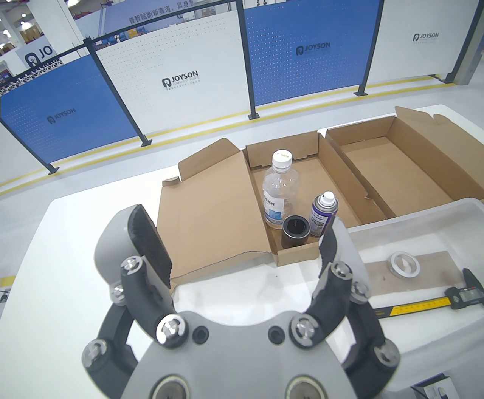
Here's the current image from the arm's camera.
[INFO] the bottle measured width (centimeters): 6
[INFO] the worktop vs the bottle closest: bottle
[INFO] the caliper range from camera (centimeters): 27
